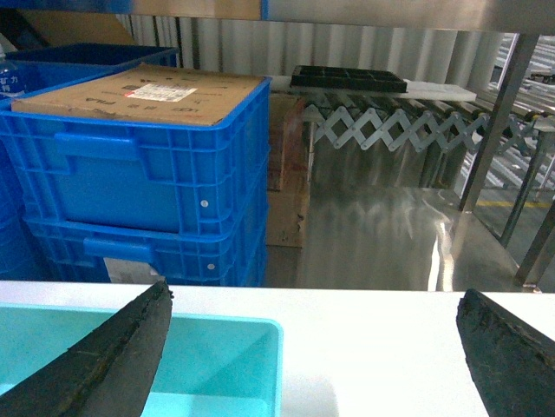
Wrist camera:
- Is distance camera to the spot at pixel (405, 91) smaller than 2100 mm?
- yes
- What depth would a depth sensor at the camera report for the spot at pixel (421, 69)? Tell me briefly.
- Roughly 1773 mm from the viewpoint.
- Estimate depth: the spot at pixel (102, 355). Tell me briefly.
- Estimated at 69 mm.
